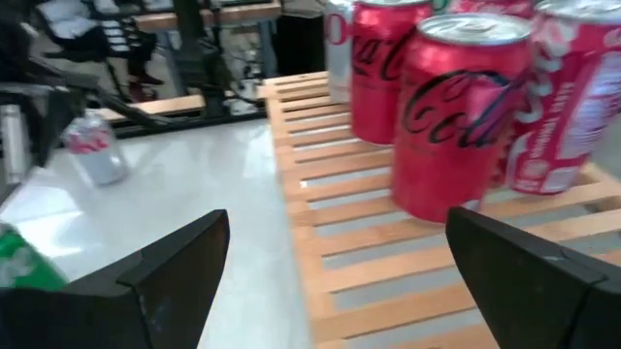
Query: Does the green can @ [26, 270] appear on the right-hand side relative to the gripper?
Result: No
Query: The gripper needs to line up with the red can @ [386, 18]; what side-to-side move does that take, in m?
Result: Best guess: 0.046 meters to the right.
Query: What vertical correction in the tool frame aligns the tool tip with the green can @ [26, 270], in m?
Result: Roughly 0.151 meters down.
Query: How much reach is still needed along the approach axis to get level with the green can @ [26, 270], in m?
Result: 0.170 meters.
